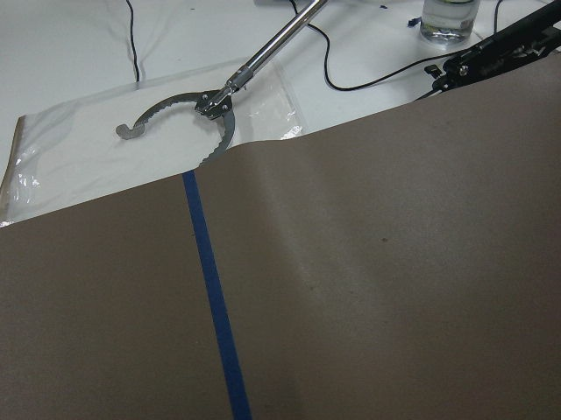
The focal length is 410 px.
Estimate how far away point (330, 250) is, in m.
0.282
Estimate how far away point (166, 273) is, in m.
0.288
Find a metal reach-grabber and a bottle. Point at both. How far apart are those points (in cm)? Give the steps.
Metal reach-grabber: pixel (213, 105), depth ≈ 50.8 cm
Bottle: pixel (447, 19), depth ≈ 53.5 cm
Offset across the image ≈ 32.6 cm
Depth offset = 53.5 - 50.8 = 2.7 cm
Straight-line distance = sqrt(offset across the image^2 + depth offset^2) = sqrt(32.6^2 + 2.7^2) = 32.7 cm
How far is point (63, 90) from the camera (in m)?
0.601
